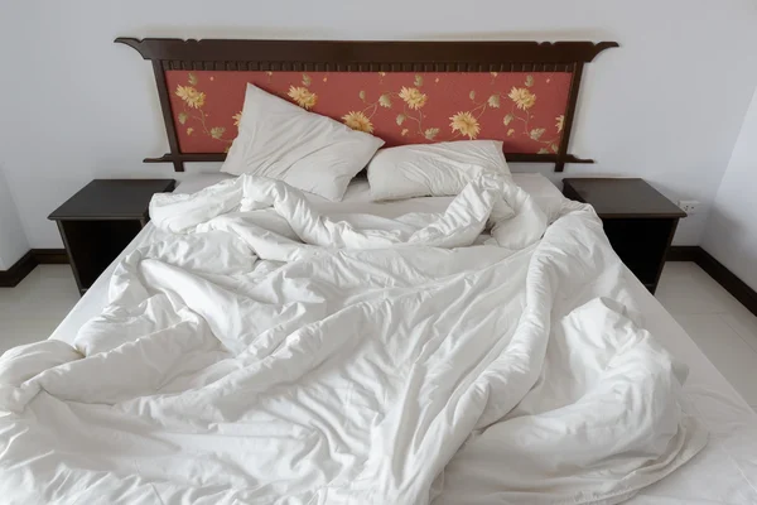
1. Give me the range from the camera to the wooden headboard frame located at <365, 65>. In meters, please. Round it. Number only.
2.96
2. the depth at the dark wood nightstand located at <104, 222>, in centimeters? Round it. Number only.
317
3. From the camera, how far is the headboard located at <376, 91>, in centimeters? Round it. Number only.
300
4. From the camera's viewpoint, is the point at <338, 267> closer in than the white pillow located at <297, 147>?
Yes
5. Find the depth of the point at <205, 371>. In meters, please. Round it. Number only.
1.95
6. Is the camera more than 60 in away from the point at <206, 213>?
Yes
